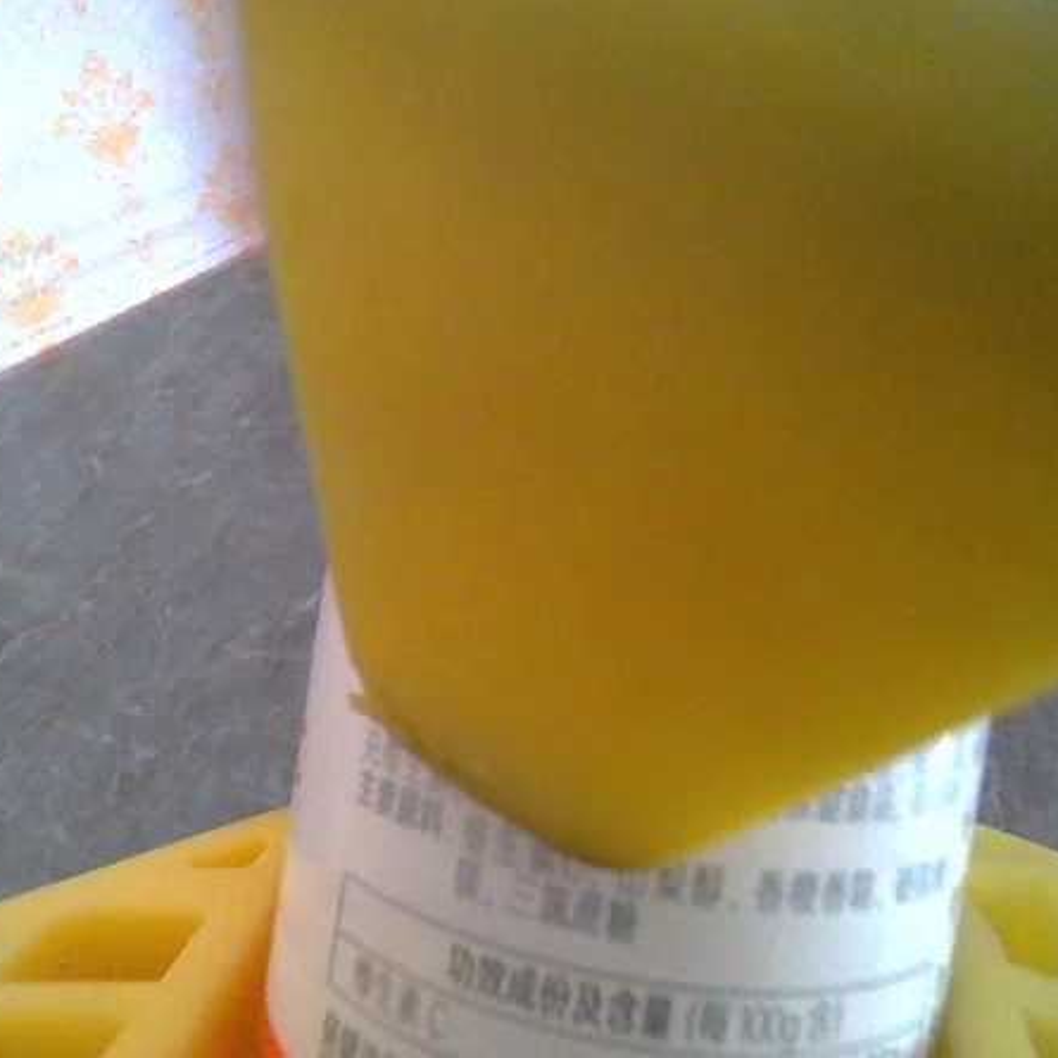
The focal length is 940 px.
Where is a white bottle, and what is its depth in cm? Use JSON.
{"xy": [438, 933], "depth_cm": 5.3}
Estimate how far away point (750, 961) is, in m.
0.051
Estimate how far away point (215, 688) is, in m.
0.311
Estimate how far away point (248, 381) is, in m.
0.455
